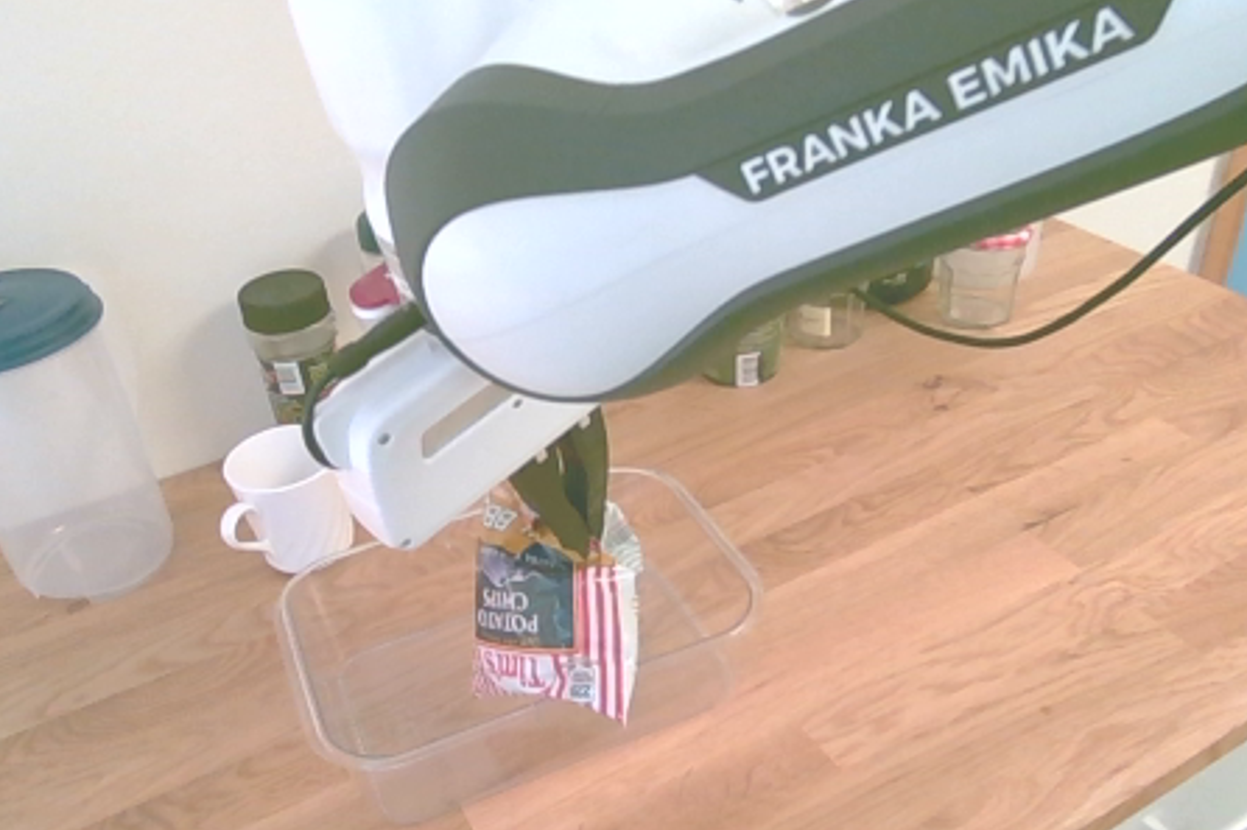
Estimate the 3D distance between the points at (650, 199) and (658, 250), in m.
0.01
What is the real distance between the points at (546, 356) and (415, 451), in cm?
17.0
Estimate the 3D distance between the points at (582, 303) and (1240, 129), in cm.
14.6
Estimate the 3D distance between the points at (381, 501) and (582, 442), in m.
0.12
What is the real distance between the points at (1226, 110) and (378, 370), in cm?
30.4
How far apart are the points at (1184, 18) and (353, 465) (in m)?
0.33
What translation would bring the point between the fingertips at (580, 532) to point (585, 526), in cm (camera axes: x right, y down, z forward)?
0.4, -0.4, -2.0
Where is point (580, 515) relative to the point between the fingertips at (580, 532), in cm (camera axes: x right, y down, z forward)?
0.1, -1.0, -2.8
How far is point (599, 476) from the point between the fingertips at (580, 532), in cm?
4.5
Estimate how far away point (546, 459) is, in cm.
51.6
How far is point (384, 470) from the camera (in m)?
0.44
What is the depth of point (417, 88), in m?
0.35
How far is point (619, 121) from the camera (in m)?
0.25
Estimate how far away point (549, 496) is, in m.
0.53
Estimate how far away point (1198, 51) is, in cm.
20.8
